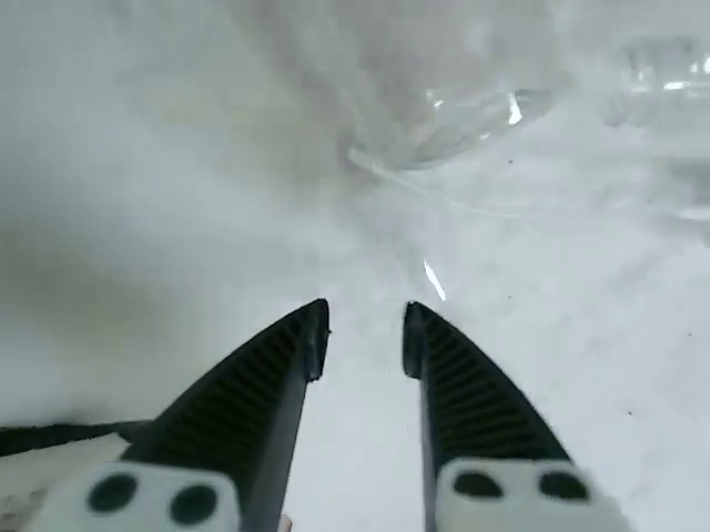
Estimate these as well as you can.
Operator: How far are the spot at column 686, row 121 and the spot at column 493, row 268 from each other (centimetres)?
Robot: Approx. 7.2 cm.
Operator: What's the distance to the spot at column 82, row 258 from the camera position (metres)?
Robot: Approx. 0.162 m.
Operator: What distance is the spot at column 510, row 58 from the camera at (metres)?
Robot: Approx. 0.140 m.
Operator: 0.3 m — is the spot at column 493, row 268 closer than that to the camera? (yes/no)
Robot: Yes.
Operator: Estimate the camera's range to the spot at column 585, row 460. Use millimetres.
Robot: Approx. 196 mm.
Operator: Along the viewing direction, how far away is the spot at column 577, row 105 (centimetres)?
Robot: Approx. 14.7 cm.
